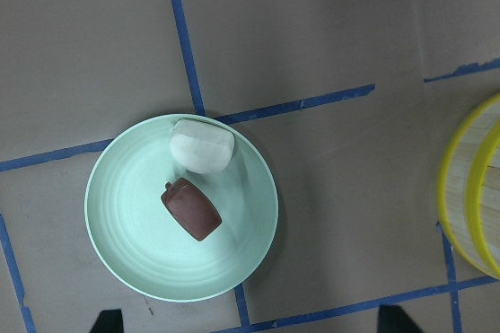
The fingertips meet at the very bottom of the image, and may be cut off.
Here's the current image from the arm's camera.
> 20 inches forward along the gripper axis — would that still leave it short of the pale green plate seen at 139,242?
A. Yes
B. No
B. No
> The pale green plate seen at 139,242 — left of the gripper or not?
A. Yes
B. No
A. Yes
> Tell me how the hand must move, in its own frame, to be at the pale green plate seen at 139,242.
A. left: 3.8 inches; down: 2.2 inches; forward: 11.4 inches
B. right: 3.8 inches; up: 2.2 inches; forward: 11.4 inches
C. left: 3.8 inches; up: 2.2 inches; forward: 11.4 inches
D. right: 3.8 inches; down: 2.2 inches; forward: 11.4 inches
A. left: 3.8 inches; down: 2.2 inches; forward: 11.4 inches
